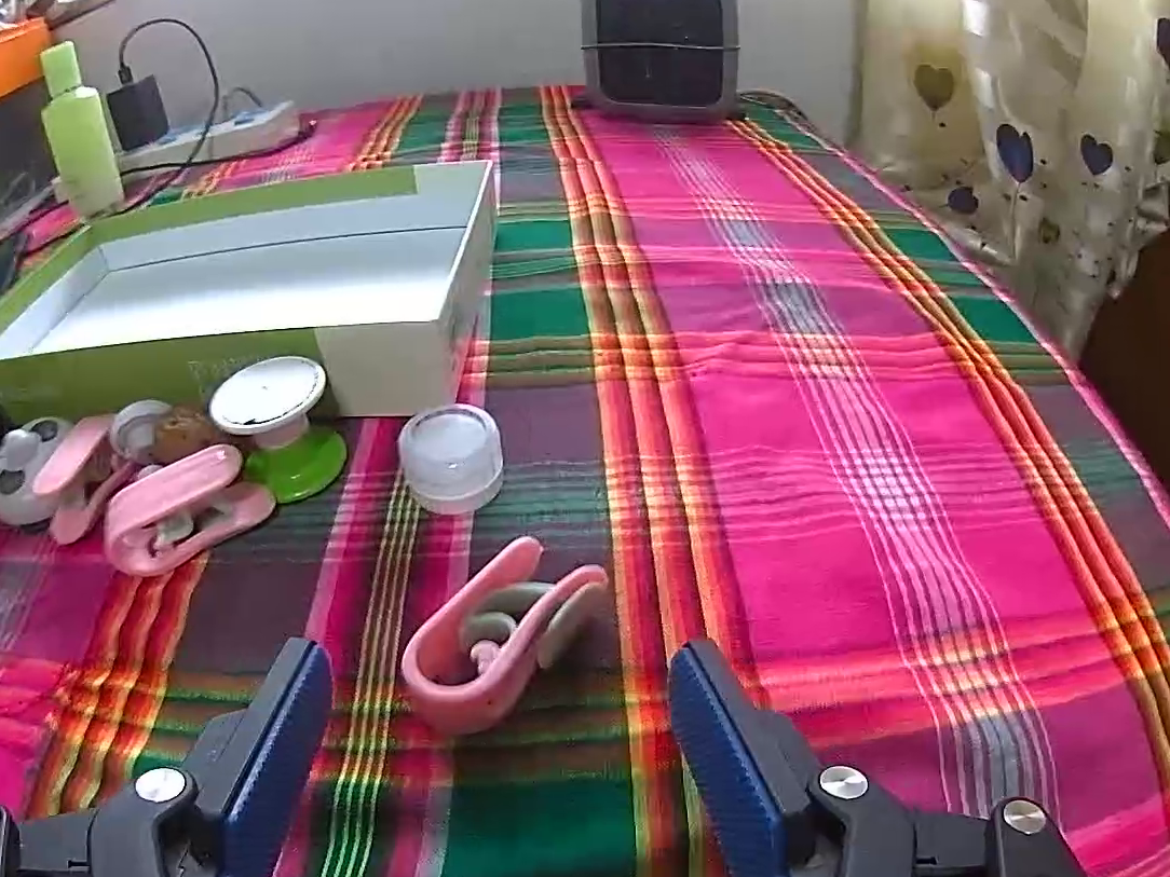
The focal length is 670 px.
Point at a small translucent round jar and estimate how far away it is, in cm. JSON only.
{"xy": [451, 457], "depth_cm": 17.3}
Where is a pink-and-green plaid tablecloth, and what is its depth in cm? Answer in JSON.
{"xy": [824, 430], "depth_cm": 19.0}
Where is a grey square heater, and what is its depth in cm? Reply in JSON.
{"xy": [658, 39], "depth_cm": 39.5}
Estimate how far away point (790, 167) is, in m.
0.366
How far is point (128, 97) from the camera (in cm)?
47.1
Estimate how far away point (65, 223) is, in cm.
45.7
